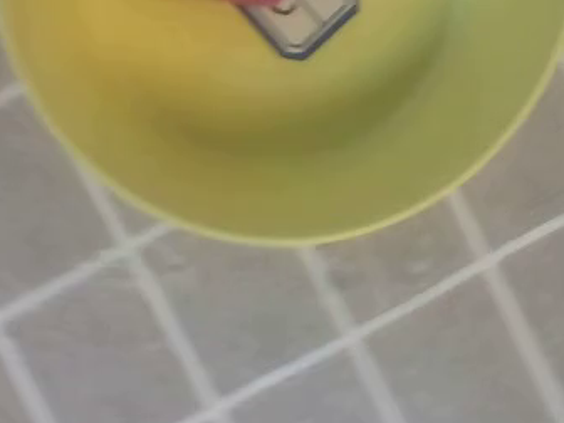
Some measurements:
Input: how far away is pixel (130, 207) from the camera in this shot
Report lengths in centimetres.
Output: 25.4 cm
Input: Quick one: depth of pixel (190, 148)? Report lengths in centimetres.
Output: 24.6 cm
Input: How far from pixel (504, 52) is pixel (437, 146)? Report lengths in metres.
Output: 0.025 m
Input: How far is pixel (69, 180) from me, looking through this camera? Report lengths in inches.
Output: 10.0 in
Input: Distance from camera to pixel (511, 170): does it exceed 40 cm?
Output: No
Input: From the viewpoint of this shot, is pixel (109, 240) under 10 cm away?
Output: No
